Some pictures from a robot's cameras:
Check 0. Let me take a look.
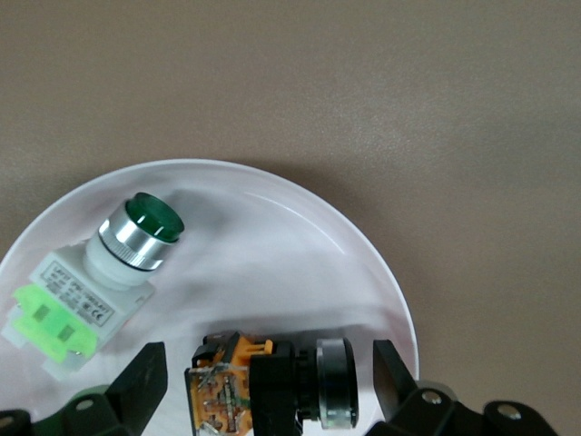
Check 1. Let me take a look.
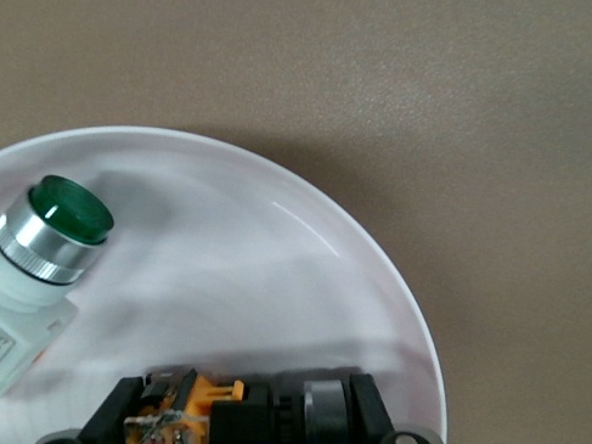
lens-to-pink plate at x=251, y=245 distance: 14.6 cm
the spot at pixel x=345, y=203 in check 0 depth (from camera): 15.5 cm
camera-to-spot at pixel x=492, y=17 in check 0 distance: 14.3 cm
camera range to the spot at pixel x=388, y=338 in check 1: 14.8 cm
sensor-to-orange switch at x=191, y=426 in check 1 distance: 12.9 cm
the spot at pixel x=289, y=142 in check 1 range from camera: 14.5 cm
